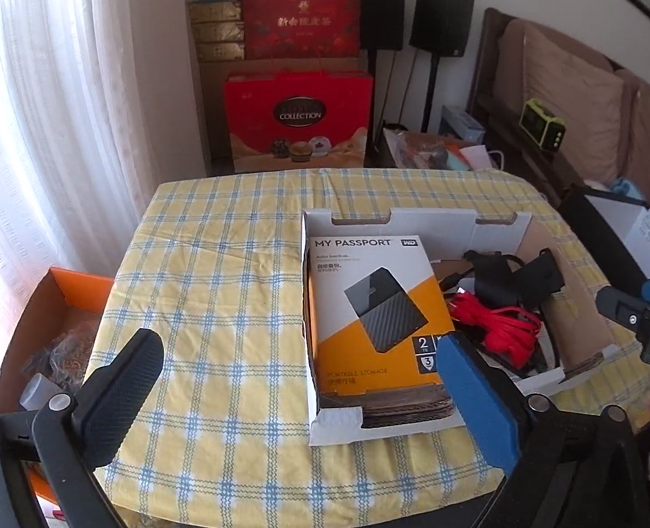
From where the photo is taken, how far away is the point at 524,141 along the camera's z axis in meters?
0.696

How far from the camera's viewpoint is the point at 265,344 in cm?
25.7

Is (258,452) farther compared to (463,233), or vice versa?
(463,233)

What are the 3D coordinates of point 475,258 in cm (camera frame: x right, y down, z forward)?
(14.5, -0.3, 29.2)

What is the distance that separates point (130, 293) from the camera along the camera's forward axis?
28.2 centimetres

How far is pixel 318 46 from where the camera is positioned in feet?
2.100

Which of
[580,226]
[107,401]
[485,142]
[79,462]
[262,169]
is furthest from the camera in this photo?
[485,142]

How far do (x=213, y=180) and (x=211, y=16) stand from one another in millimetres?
482

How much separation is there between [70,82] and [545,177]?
90.0 cm

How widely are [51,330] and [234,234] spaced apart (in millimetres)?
329

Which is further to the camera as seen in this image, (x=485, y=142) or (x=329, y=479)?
(x=485, y=142)

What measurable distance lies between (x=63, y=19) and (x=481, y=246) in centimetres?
54.8

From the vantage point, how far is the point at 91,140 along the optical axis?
0.338 metres

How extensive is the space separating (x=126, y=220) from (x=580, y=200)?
0.751m

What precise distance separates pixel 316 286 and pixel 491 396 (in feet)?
0.585

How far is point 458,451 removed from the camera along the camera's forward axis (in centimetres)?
19.4

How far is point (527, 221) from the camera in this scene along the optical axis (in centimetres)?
30.4

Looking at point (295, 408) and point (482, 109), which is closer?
point (295, 408)

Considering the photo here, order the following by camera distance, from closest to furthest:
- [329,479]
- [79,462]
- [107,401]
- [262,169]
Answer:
[79,462], [107,401], [329,479], [262,169]

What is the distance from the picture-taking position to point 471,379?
0.085 m

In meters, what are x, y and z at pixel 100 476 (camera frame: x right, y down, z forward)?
(-0.157, 0.160, 0.159)

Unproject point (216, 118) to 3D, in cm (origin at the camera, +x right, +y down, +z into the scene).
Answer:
(-26.5, -35.6, 71.7)

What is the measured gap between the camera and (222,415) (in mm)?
212
